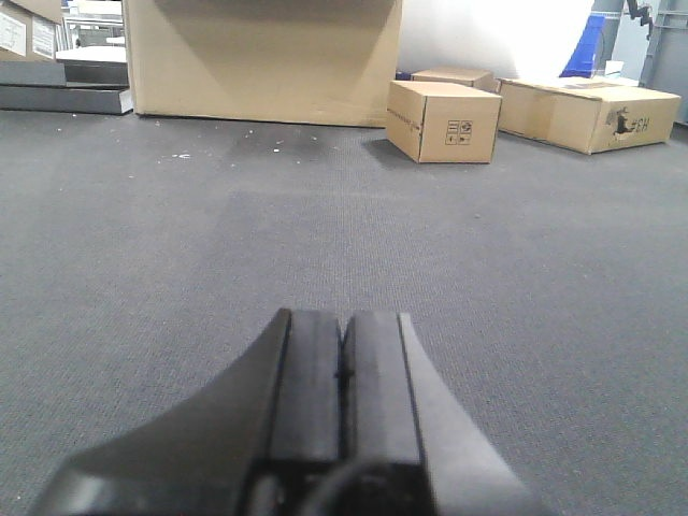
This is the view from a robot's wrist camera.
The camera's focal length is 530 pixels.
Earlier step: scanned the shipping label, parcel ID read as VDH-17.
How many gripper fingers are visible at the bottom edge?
There are two gripper fingers visible.

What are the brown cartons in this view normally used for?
They're normally used for packing, storing and shipping goods.

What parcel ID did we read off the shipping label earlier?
The parcel ID was VDH-17.

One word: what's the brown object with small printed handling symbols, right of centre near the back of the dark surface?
Box

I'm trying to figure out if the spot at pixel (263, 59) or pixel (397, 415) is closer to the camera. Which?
pixel (397, 415)

